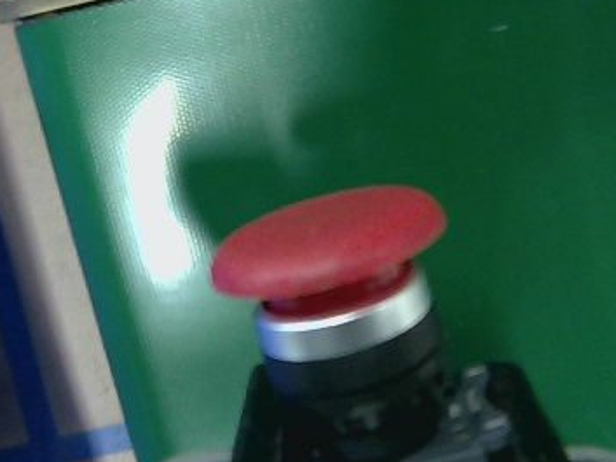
Question: Let me know the length of the red-capped button at pixel 335,239. Use centimeters.
Answer: approximately 4.2 cm

